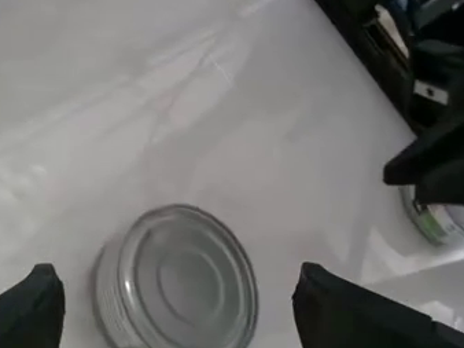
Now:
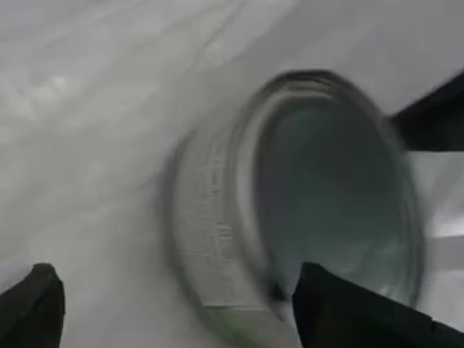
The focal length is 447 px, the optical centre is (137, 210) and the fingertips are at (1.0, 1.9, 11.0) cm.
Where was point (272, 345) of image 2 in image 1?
out of view
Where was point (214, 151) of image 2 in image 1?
[111, 260]
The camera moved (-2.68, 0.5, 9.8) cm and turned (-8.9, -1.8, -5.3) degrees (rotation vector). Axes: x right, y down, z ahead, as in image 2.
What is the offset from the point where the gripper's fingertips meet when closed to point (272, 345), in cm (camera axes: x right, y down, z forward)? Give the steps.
Same point in image 1: out of view, so can't triangulate
Depth by eye ~ 12.9 cm
Right of the camera = (x - centre x) * depth / focal length = (272 - 137) * 12.9 / 447 = 3.9 cm
Down from the camera = (y - centre y) * depth / focal length = (345 - 210) * 12.9 / 447 = 3.9 cm
From the fingertips = (right, down, depth) - fingertips = (3.9, 3.9, 12.9) - (1.0, 1.9, 11.0) = (2.9, 2.0, 1.9) cm
Is that point where the fingertips would close? no
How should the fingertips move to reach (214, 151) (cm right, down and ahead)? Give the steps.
Same point in image 1: (111, 260)
Lens distortion: small
With the camera's turn undone = (111, 260) rotated by (8.9, 1.8, 5.3) degrees = (124, 188)
Shift in x = 124 - 214 = -90 px
Pixels from centre = 124 - 137 = -13 px
Depth = (focal length * move right - pixels from centre * move ahead) / shift = (447 * (-2.68) - (-13) * 9.8) / (-90) = (-1197.96 - (-127.4)) / (-90) = -1070.56 / (-90) = 11.9 cm
Right of the camera = (x - centre x) * depth / focal length = (214 - 137) * 11.9 / 447 = 2.0 cm
Down from the camera = (y - centre y) * depth / focal length = (151 - 210) * 11.9 / 447 = -1.6 cm
From the fingertips = (right, down, depth) - fingertips = (2.0, -1.6, 11.9) - (1.0, 1.9, 11.0) = (1.0, -3.5, 0.9) cm
Is that point where the fingertips would close? no
